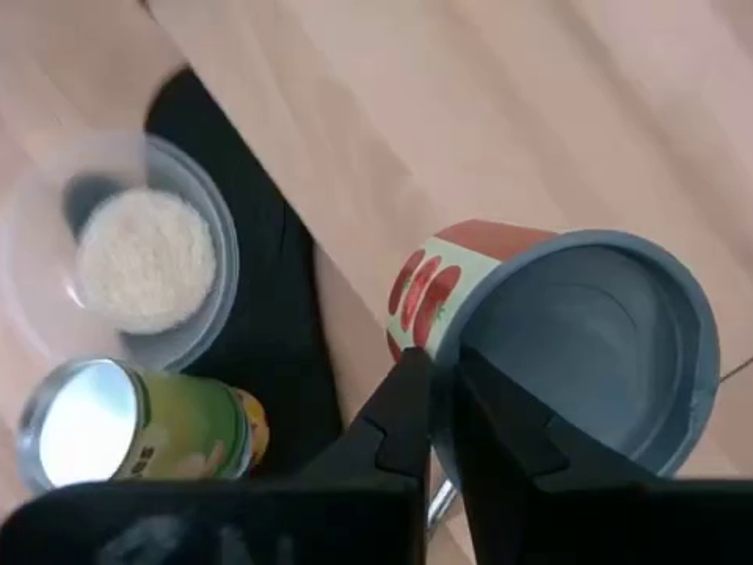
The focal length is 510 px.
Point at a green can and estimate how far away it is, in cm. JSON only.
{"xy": [123, 422], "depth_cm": 23.3}
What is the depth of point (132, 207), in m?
0.348
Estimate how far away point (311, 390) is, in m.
0.350
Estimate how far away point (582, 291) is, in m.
0.116
